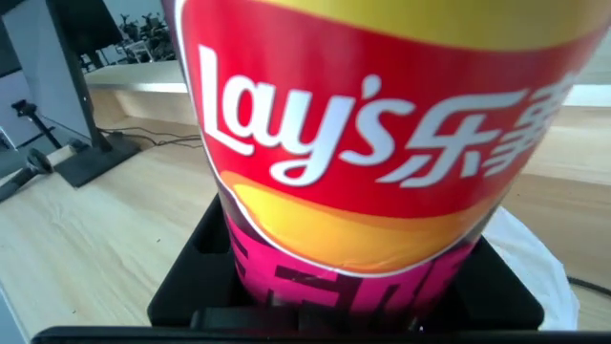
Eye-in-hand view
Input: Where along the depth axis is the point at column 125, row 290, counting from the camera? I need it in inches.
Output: 15.6 in
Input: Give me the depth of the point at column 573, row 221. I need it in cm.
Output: 35.4 cm
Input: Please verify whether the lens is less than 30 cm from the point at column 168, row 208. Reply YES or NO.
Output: NO
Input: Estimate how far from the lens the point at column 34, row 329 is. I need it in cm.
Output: 37.7 cm
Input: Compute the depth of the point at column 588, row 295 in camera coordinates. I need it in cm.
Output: 28.5 cm
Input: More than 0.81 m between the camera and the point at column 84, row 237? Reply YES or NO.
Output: NO
